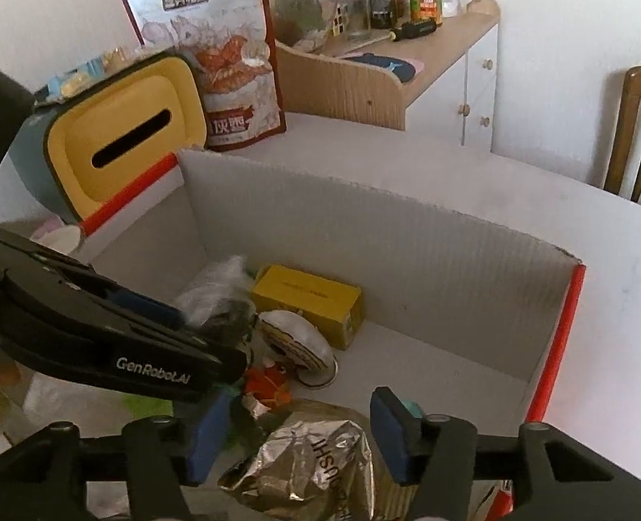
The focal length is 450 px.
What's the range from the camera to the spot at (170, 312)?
8.7 inches.
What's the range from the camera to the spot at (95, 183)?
15.1 inches.
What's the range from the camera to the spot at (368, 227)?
10.2 inches.
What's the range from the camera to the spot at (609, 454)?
8.5 inches.
